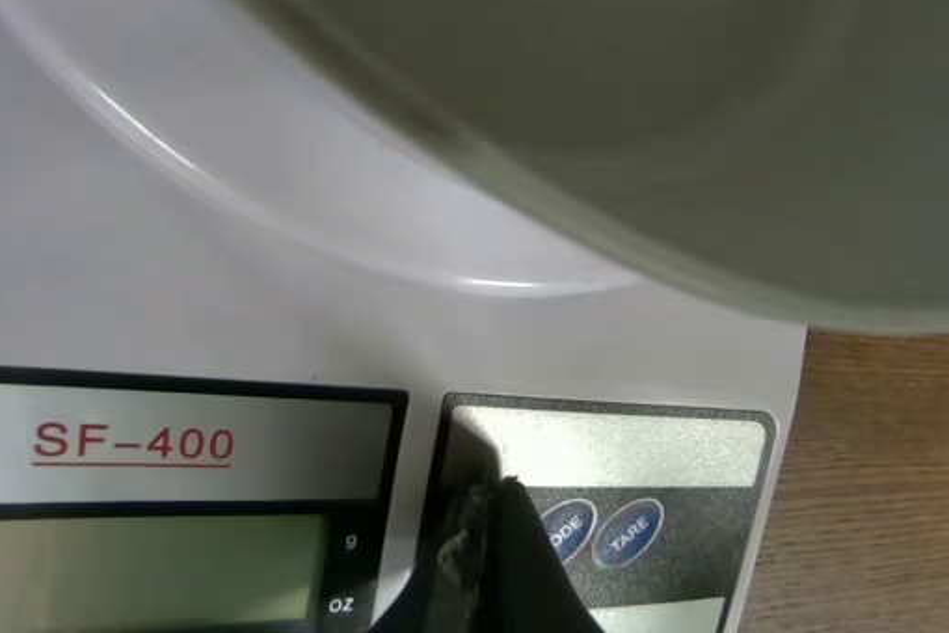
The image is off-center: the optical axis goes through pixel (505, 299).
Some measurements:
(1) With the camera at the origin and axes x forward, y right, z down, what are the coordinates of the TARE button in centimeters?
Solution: (11.0, 2.3, 4.1)
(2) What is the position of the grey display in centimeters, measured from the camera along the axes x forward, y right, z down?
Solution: (8.0, -5.2, 3.7)
